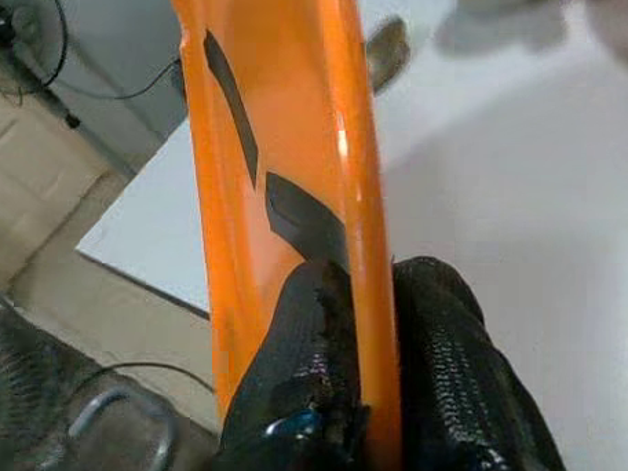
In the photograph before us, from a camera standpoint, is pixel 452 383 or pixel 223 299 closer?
pixel 452 383

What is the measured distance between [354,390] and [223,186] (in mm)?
154

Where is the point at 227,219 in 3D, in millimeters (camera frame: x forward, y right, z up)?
(209, -32, 6)

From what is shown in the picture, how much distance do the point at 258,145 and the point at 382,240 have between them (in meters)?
0.092

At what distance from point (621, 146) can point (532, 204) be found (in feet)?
0.135

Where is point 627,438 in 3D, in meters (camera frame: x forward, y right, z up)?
(0.151, 0.086, -0.056)

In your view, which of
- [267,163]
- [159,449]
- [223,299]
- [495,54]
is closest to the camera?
[267,163]

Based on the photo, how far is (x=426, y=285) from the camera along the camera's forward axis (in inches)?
2.99

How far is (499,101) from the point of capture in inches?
10.88

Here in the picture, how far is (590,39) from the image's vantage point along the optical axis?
26.8cm

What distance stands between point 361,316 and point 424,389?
0.035 feet

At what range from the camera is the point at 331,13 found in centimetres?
6.3

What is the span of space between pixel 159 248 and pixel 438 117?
0.668 feet

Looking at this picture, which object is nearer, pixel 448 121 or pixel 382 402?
pixel 382 402

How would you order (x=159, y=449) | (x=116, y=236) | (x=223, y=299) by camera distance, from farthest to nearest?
(x=159, y=449), (x=116, y=236), (x=223, y=299)

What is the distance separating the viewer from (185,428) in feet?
2.091

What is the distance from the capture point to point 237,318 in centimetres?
20.3

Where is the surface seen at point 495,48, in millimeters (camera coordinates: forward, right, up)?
(307, 100, 103)

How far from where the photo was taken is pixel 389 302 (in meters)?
0.063

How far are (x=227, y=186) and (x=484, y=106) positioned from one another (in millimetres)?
148

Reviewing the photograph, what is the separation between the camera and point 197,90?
217 mm

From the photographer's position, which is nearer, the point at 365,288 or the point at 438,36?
the point at 365,288

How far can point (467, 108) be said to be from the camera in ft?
0.937
